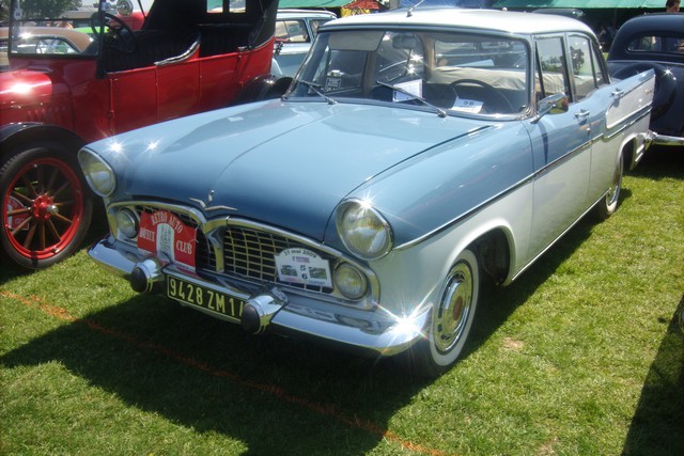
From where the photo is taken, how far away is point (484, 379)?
3.10m

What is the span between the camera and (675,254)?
4652mm

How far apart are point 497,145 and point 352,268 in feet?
3.51

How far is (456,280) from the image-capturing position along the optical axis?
120 inches

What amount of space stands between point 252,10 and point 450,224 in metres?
4.58

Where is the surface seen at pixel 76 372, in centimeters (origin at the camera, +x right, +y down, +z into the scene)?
(-129, 70, 312)

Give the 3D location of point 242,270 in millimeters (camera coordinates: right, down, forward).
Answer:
(-450, 192, 2893)

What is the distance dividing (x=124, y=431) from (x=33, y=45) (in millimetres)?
3593

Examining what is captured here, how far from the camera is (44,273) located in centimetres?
426

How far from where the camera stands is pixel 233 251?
9.45 ft

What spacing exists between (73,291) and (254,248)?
69.9 inches

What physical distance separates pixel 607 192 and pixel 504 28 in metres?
1.99

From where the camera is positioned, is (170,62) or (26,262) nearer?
(26,262)

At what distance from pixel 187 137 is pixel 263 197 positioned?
36.3 inches

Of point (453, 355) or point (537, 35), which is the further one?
point (537, 35)

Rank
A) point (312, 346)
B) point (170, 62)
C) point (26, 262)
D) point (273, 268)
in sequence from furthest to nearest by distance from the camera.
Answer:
1. point (170, 62)
2. point (26, 262)
3. point (312, 346)
4. point (273, 268)

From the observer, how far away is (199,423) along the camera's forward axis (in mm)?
2754

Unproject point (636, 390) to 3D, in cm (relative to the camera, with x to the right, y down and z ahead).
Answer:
(139, 77, 304)

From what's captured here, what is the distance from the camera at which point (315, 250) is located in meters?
2.63

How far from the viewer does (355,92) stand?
3.92 metres

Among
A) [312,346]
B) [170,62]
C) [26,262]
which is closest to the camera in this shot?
[312,346]

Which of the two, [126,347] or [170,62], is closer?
[126,347]

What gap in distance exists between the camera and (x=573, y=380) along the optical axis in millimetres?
3107
